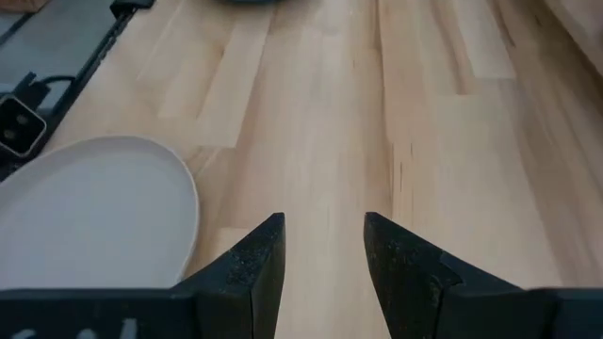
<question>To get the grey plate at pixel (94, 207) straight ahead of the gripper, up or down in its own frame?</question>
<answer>down</answer>
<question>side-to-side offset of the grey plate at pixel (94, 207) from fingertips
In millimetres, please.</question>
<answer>left: 181 millimetres</answer>
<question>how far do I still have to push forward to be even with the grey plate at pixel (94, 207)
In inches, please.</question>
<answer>5.1 inches</answer>
